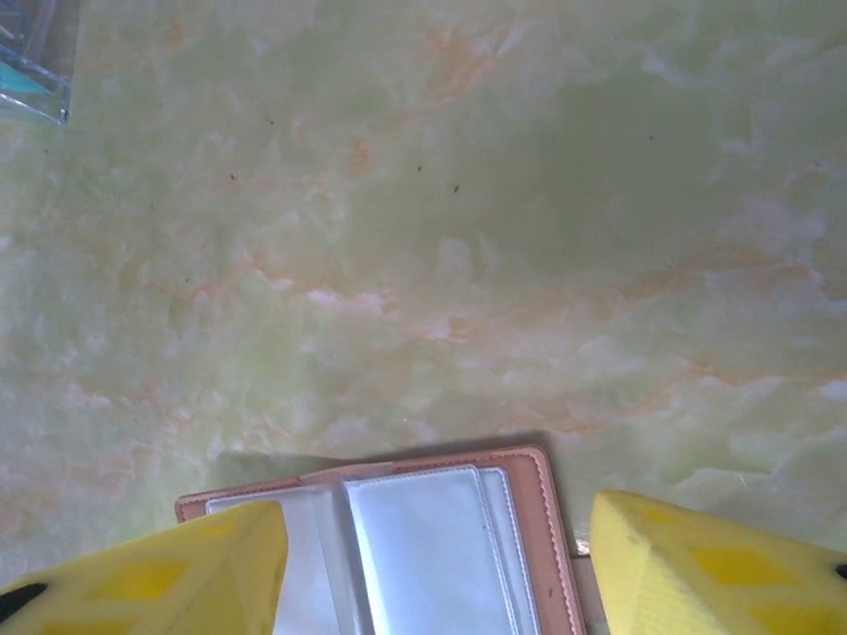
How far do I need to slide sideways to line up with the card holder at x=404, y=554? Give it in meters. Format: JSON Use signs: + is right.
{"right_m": -0.010}
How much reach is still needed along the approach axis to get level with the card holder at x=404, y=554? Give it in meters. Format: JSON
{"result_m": 0.068}
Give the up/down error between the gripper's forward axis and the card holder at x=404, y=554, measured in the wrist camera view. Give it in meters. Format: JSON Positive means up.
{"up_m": -0.089}
